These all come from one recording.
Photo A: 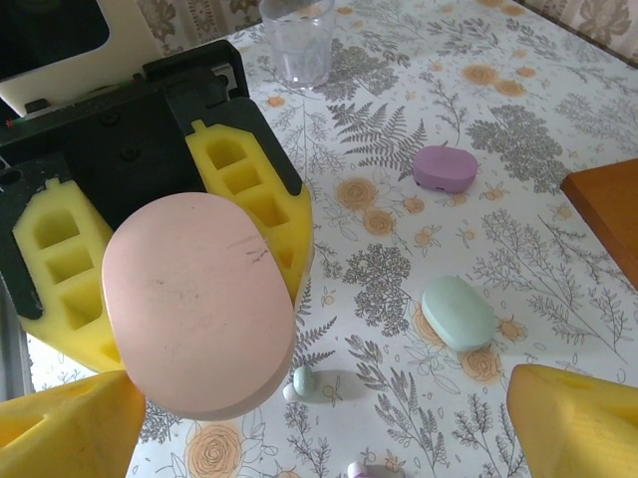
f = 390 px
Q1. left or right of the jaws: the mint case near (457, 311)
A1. right

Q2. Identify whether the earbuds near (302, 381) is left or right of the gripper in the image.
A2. left

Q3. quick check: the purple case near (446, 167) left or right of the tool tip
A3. right

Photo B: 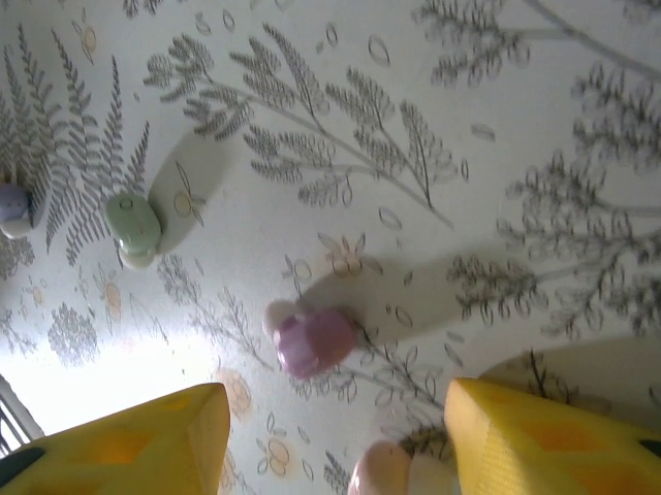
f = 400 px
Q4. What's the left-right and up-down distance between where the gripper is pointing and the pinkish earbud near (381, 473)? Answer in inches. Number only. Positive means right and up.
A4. 0.4, -0.7

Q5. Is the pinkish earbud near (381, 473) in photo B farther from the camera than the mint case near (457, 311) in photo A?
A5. No

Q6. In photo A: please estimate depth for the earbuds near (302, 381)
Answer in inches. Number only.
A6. 11.0

